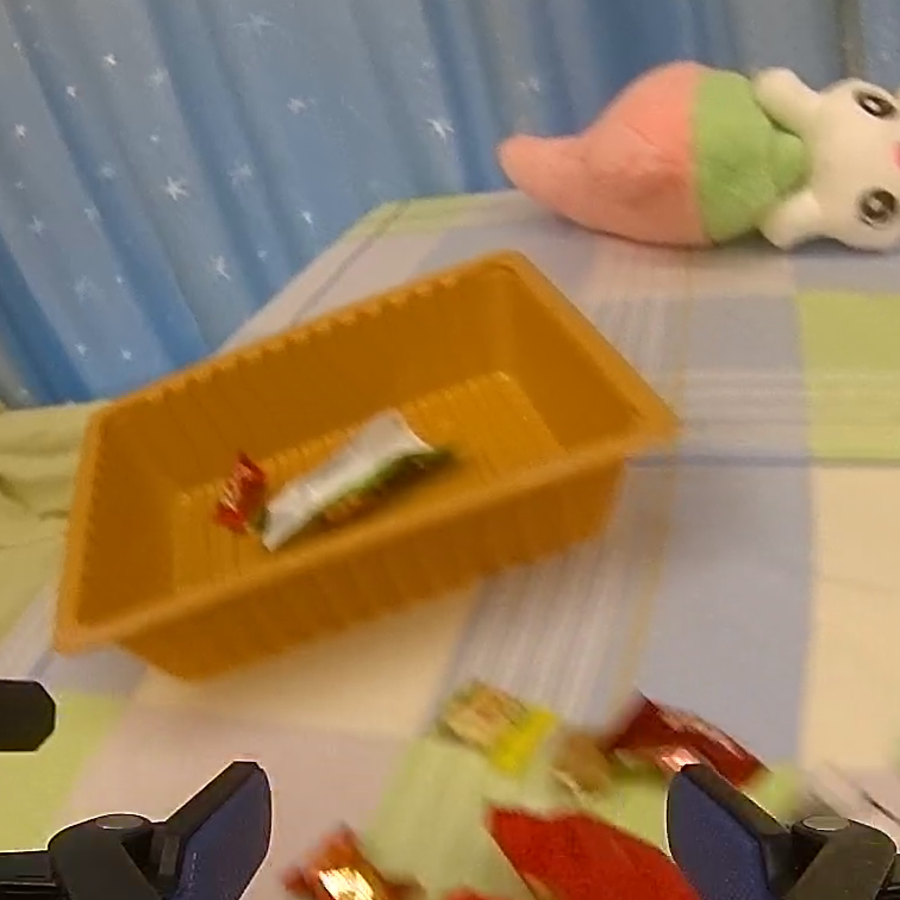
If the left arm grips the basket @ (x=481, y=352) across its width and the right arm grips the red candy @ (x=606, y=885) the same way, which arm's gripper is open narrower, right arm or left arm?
right arm
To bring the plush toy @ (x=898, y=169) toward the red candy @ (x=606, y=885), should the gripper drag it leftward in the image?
yes
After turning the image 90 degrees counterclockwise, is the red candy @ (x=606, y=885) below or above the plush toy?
below
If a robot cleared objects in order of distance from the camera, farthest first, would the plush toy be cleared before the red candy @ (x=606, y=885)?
yes
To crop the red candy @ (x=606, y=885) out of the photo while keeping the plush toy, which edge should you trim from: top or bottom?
bottom
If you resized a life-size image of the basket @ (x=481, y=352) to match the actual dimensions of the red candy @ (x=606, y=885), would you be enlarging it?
no
